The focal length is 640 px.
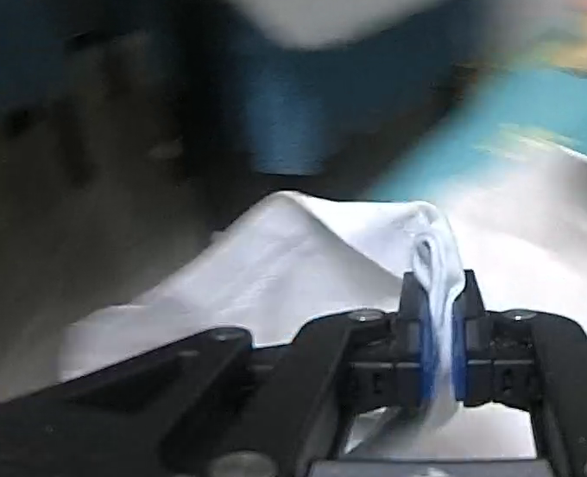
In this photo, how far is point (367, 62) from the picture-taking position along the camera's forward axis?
840mm

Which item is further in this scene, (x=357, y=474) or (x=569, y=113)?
(x=569, y=113)

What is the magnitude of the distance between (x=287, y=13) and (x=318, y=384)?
2.114 feet

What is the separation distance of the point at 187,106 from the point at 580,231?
568 millimetres

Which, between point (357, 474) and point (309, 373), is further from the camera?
point (309, 373)

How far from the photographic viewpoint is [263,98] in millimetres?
787

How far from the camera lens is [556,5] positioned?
39.80 inches

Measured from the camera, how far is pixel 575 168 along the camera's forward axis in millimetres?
318

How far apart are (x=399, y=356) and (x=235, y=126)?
0.744 meters

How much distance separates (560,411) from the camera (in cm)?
6.7

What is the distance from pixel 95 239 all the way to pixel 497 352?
3.313 ft

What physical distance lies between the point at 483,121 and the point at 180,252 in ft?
2.060

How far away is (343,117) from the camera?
2.849ft

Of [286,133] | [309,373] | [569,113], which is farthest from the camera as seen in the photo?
[286,133]

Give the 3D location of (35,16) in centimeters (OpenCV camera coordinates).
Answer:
(-42.1, -32.4, 91.4)

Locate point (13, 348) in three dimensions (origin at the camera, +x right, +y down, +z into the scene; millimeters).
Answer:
(-412, 171, 865)

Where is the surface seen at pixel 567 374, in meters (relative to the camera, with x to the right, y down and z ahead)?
(0.034, 0.018, 0.076)

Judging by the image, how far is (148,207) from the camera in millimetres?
1089

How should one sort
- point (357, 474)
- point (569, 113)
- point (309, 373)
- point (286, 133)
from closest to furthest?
point (357, 474), point (309, 373), point (569, 113), point (286, 133)

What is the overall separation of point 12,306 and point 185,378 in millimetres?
952

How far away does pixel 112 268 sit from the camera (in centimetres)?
98.3

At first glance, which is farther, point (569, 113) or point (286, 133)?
point (286, 133)

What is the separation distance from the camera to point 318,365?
8.4 centimetres
